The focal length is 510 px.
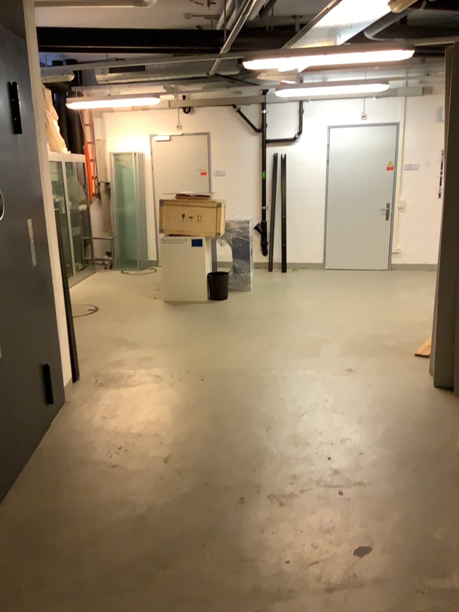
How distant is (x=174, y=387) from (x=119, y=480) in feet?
4.19

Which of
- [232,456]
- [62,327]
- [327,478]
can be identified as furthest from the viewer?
[62,327]

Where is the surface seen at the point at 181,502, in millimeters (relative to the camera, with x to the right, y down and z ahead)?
(-246, 1067, 2682)

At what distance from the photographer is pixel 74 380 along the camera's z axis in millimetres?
4188

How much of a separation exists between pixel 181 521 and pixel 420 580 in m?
1.11

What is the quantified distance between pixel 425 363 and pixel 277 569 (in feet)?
9.25

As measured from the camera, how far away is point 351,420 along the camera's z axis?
3504 millimetres

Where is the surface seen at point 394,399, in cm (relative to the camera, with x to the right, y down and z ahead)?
(124, 75, 381)

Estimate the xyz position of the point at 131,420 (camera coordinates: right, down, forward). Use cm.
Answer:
(-68, 85, 358)

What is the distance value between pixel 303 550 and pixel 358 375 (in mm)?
2137

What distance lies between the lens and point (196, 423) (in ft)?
11.6

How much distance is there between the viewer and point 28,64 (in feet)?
10.4

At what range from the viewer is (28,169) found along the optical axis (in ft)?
9.98

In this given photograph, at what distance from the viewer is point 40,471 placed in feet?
9.79

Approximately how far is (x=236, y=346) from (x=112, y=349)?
1.19 m

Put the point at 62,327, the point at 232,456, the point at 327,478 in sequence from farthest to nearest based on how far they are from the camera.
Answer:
the point at 62,327 > the point at 232,456 > the point at 327,478

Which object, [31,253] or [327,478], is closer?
[327,478]

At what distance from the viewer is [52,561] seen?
228 cm

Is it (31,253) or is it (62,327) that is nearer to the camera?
(31,253)

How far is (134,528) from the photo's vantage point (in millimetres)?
2488

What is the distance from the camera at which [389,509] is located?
2.59 metres

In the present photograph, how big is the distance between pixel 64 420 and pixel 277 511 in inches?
68.6

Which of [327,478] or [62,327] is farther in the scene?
[62,327]
